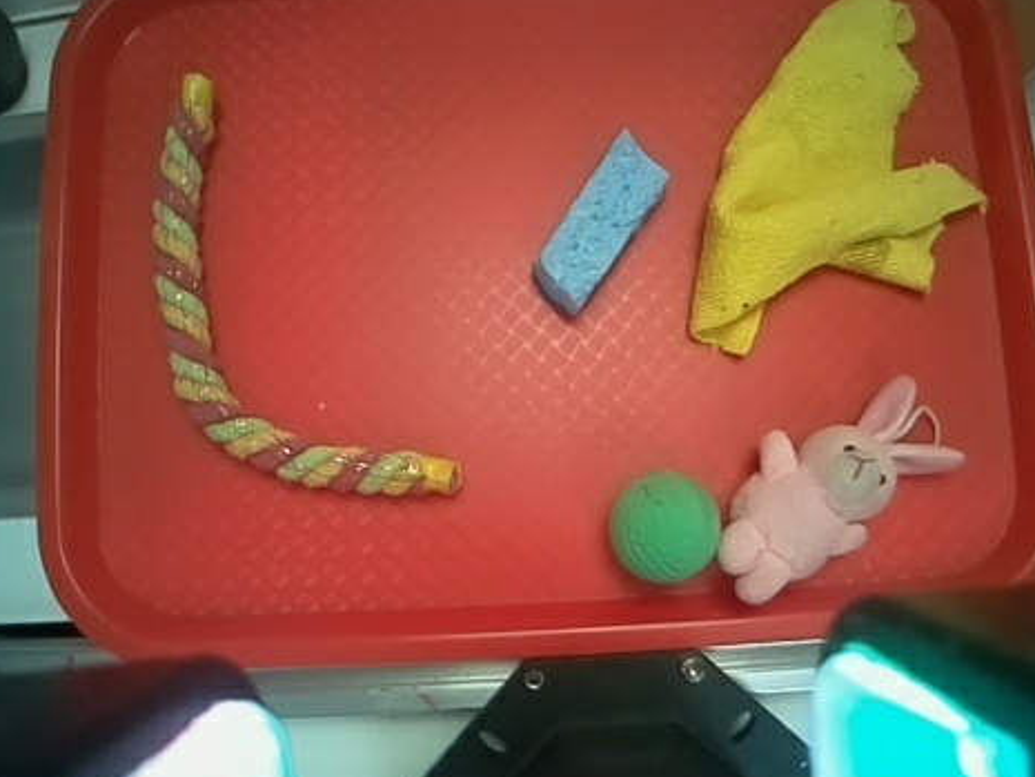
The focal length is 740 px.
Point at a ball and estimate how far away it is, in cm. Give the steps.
Position in the image: (664, 524)
Endpoints: (665, 470), (665, 584)
Apparent size = 584 - 470 = 114 px
True size ~ 4.0 cm
Depth = focal length * true size / apparent size = 740 * 4.0 / 114 = 26.0 cm
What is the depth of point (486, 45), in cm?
30.4
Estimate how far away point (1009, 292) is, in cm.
29.4
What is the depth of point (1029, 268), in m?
0.29
